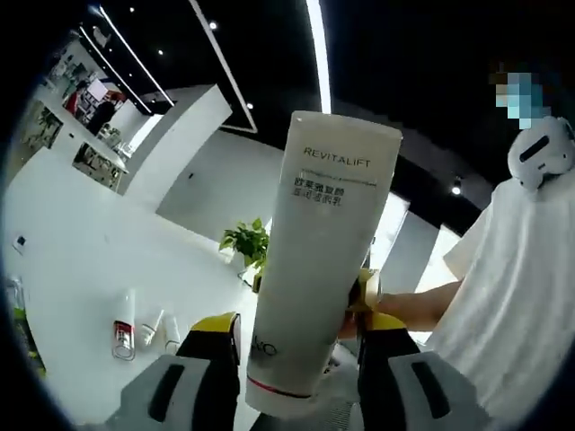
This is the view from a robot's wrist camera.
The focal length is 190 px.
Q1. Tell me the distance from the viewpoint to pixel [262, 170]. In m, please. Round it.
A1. 3.04 m.

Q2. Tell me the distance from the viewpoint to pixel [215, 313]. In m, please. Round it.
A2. 0.48 m.

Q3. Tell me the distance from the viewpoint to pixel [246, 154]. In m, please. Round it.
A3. 3.17 m.

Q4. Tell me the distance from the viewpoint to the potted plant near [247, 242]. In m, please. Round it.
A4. 1.15 m.

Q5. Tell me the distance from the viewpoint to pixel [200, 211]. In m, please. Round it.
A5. 2.89 m.

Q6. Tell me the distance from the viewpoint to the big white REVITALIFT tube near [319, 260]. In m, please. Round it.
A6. 0.08 m.

